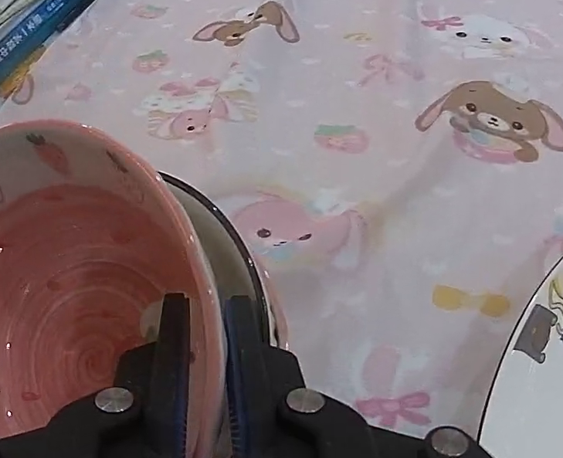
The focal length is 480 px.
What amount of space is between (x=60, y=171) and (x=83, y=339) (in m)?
0.06

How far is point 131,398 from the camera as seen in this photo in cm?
7.7

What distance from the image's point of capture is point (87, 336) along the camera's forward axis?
14.0 centimetres

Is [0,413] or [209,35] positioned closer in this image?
[0,413]

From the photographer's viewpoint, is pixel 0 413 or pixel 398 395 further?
pixel 398 395

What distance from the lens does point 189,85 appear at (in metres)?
0.30

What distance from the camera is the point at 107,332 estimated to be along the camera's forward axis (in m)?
0.14

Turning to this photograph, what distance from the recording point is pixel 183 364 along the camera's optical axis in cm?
8.8

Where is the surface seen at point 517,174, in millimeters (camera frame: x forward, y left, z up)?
(218, -120, 25)

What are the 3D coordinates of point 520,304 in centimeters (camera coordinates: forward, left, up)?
(18.3, -10.3, -3.3)

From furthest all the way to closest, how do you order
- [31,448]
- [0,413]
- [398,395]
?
[398,395] → [0,413] → [31,448]

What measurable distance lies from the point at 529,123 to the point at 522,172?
0.04 metres

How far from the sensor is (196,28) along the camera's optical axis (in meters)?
0.34

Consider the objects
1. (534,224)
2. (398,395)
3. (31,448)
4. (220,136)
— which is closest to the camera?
(31,448)

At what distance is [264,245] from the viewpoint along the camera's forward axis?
217mm

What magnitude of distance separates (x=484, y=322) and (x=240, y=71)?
19.8cm

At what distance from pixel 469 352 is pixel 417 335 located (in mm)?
23

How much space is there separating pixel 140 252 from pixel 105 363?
0.04 m

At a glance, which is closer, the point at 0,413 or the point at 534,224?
the point at 0,413

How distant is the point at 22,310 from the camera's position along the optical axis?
0.451ft

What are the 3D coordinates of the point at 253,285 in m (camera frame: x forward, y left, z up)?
(0.123, 0.007, -0.015)

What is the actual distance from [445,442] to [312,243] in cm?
14.3

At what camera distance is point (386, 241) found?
20.9cm
